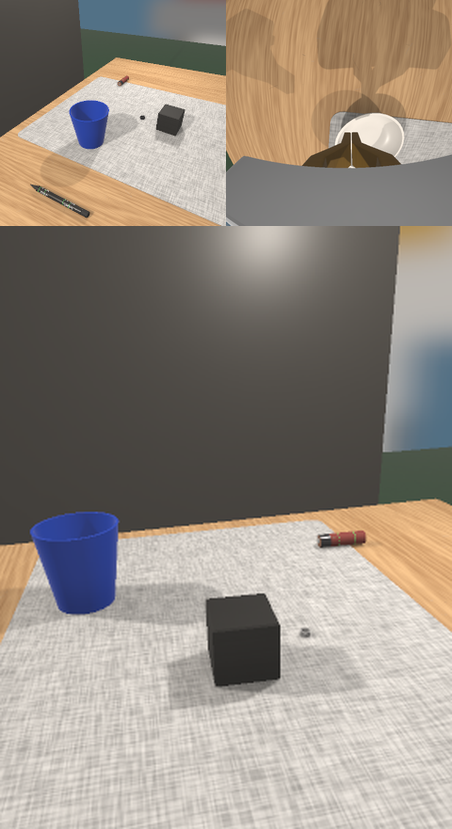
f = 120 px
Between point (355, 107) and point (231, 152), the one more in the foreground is point (355, 107).
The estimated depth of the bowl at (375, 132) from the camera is 0.170 m.
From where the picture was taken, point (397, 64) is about 0.137 m away.
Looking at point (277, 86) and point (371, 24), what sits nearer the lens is point (371, 24).
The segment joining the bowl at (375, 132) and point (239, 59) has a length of 0.234 m.
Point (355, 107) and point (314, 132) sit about 0.068 m from each other.
